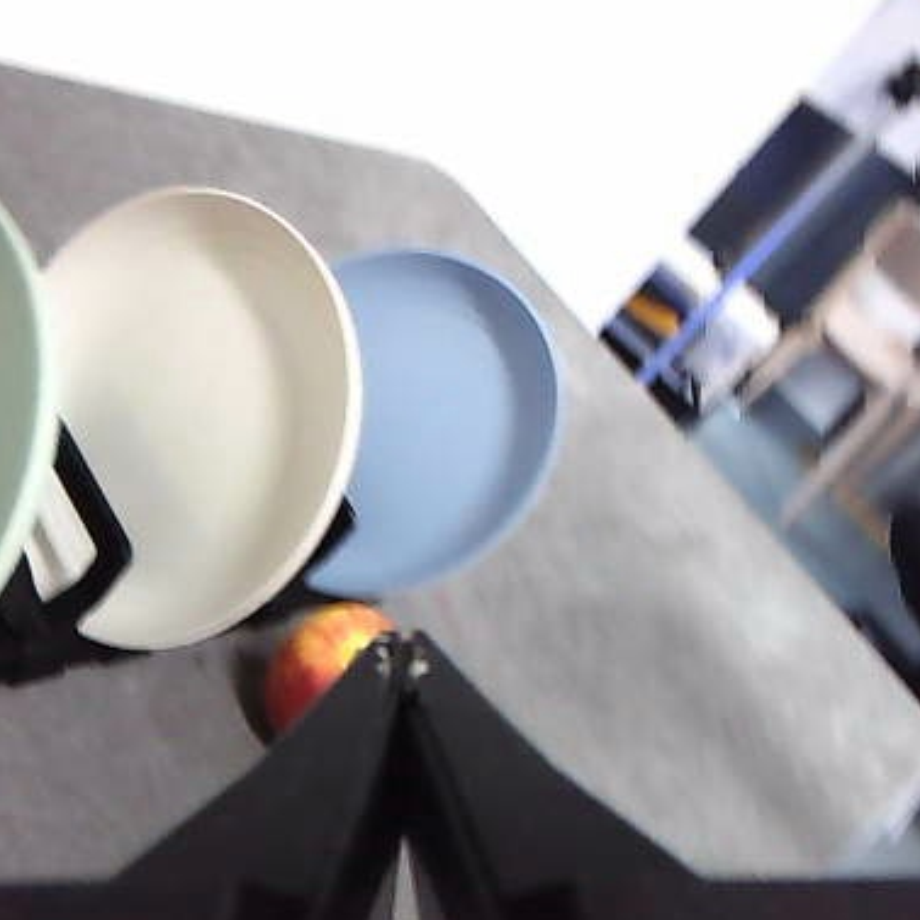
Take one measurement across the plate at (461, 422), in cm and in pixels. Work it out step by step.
Real span ≈ 17.8 cm
Edge pixels: (425, 580), (456, 258)
Span in the image = √((456 - 425)² + (580 - 258)²) = 323 px
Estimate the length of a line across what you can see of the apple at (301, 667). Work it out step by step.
Real span ≈ 6.4 cm
Edge pixels: (265, 702), (366, 607)
Span in the image = √((366 - 265)² + (702 - 607)²) = 139 px
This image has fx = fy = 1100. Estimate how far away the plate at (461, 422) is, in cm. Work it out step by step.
Depth = focal length × real span / span in the image = 1100 × 17.8 / 323 = 60.6 cm
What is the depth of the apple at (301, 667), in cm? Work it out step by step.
Depth = focal length × real span / span in the image = 1100 × 6.4 / 139 = 50.6 cm
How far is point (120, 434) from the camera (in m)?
0.500
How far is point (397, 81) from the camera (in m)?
1.082
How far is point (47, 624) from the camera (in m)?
0.459
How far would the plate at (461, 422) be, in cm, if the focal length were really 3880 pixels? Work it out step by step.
Depth = focal length × real span / span in the image = 3880 × 17.8 / 323 = 213.8 cm
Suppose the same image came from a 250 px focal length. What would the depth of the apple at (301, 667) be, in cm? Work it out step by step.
Depth = focal length × real span / span in the image = 250 × 6.4 / 139 = 11.5 cm
